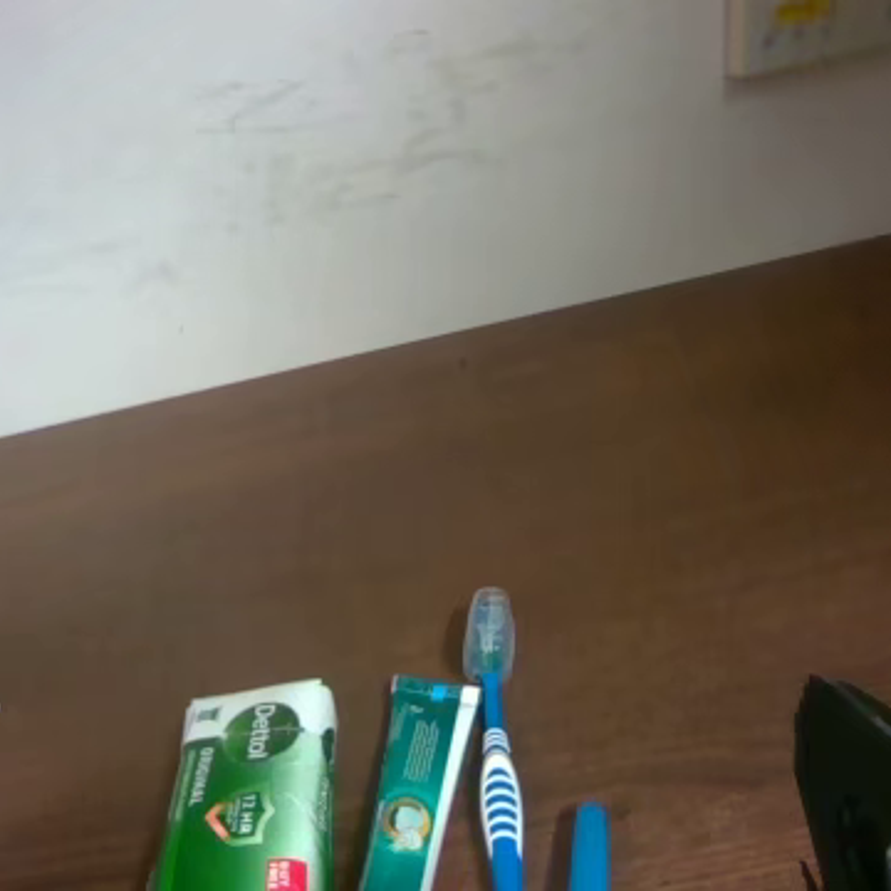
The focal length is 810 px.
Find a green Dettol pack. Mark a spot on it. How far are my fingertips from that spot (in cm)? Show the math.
Where the fingertips would meet: at (345, 737), depth ≈ 9.5 cm
Green Dettol pack: at (246, 842), depth ≈ 24.2 cm
Forward = object depth − fingertip depth = 24.2 − 9.5 = 14.7 cm
Right of the fingertips ≈ -3.0 cm
Down from the fingertips ≈ 8.6 cm
Distance = √(forward² + right² + down²) = √(14.7² + (-3.0)² + 8.6²) = 17.3 cm
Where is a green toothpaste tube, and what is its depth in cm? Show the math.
Location: (429, 721)
Edges: (379, 782), (452, 793)
Apparent size = √((452 − 379)² + (793 − 782)²) = 74 px
Physical size ≈ 2.4 cm
Depth = focal length × physical size / apparent size = 810 × 2.4 / 74 = 26.3 cm
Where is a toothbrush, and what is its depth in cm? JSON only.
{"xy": [488, 639], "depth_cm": 31.0}
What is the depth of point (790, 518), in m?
0.364
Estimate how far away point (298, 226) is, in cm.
58.0
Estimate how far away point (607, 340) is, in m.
0.561
